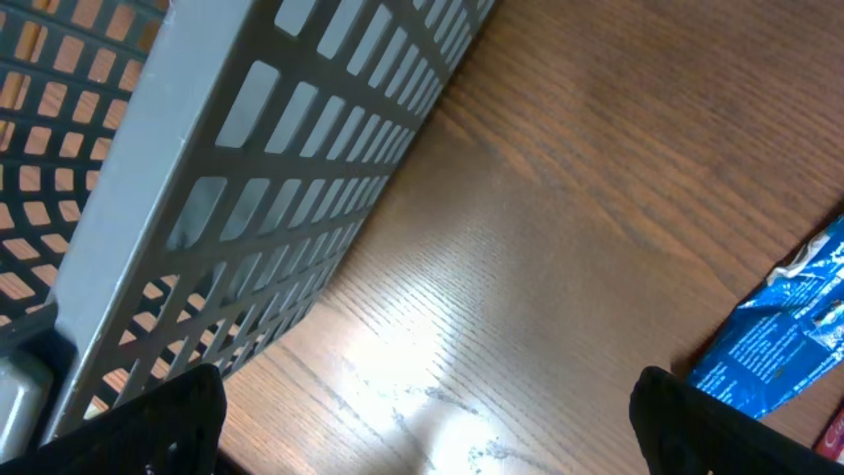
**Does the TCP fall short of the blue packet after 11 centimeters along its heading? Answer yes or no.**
Yes.

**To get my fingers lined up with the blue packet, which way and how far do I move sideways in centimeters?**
Seen from the wrist camera, the blue packet is offset from the fingertips by 23.0 centimeters right.

